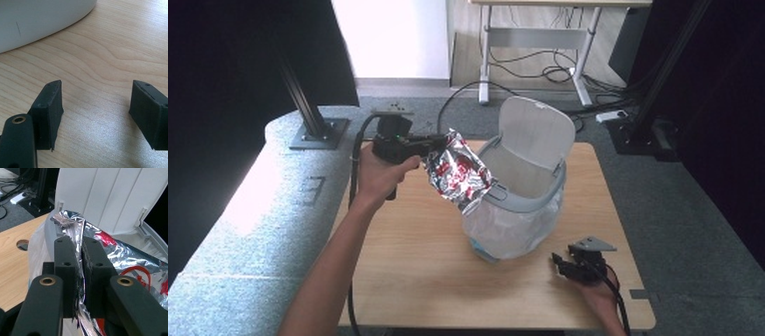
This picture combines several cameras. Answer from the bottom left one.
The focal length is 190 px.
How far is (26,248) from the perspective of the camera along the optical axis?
21.77 inches

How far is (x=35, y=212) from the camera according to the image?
169.5 cm

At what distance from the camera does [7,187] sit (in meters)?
1.877

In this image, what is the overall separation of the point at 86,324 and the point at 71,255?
0.111ft

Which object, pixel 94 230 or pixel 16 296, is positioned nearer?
pixel 94 230

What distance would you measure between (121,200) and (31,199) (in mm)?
1654

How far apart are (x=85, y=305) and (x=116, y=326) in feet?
0.066

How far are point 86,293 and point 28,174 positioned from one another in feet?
6.438

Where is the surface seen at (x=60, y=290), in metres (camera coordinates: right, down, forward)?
(-0.009, 0.015, 0.071)

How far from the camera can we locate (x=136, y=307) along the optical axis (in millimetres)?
64

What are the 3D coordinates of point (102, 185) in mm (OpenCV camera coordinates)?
(25, -91, 264)

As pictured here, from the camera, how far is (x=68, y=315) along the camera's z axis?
3.55 inches

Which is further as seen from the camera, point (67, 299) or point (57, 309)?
point (67, 299)

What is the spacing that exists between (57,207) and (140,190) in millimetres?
127

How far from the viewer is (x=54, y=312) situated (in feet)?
0.197

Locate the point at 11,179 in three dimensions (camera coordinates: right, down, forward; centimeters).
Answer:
(-78.7, -79.8, 200.6)

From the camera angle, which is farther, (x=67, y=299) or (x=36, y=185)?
(x=36, y=185)

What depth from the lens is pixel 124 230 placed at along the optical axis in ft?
1.108

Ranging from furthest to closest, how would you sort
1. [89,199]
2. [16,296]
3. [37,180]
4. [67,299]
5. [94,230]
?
[37,180] → [16,296] → [89,199] → [94,230] → [67,299]

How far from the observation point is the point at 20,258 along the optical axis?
51.5 centimetres

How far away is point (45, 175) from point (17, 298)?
1270mm

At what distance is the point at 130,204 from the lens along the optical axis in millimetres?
305

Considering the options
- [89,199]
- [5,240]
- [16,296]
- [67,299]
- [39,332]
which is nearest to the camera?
[39,332]
